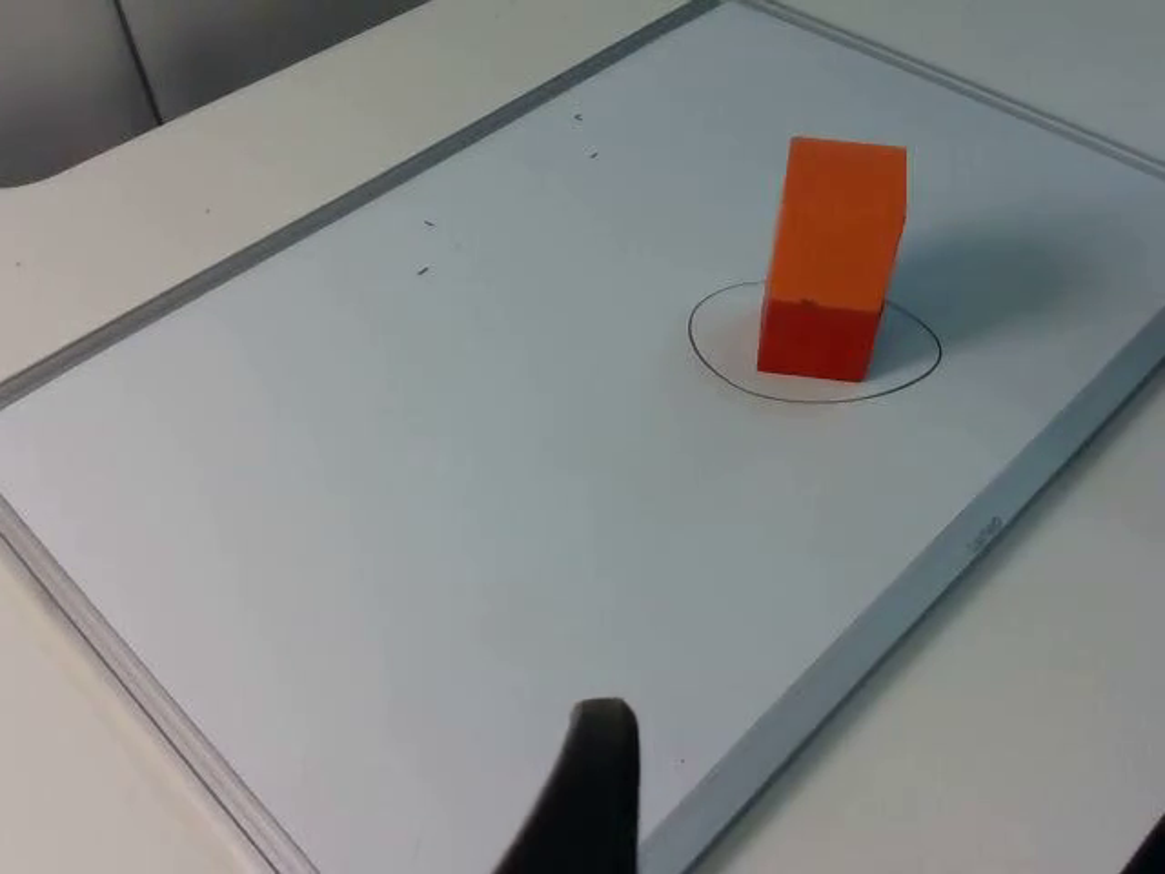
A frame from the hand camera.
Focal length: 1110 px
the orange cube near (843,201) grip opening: 5.0 cm
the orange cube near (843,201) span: 10.8 cm
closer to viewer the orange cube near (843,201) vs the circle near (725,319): the orange cube
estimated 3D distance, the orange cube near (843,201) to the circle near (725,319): 11.4 cm
